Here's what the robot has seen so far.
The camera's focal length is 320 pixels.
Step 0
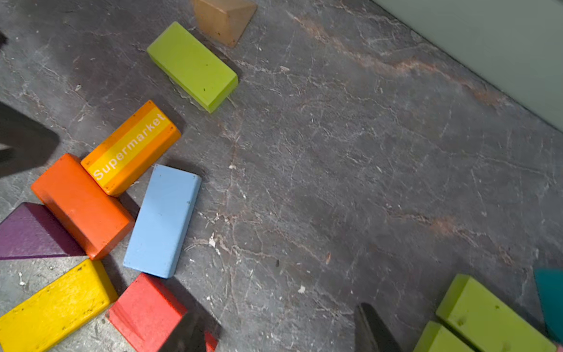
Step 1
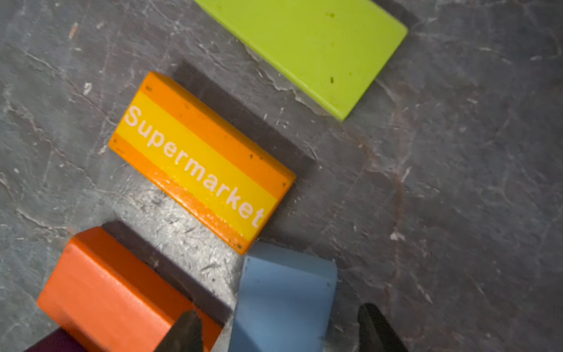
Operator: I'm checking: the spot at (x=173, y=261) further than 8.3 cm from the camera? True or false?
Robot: true
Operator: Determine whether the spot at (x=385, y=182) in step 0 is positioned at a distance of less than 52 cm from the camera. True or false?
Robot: true
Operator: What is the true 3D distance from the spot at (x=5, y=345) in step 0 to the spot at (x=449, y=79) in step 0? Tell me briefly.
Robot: Roughly 32.8 cm.
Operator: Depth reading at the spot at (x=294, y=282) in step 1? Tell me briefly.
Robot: 9.8 cm or so.
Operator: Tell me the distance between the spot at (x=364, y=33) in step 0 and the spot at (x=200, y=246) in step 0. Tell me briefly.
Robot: About 19.1 cm.
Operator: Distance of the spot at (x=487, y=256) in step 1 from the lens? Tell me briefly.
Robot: About 10.3 cm.
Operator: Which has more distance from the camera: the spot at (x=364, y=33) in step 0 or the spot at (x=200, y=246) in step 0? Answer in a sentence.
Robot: The spot at (x=364, y=33) in step 0 is more distant.
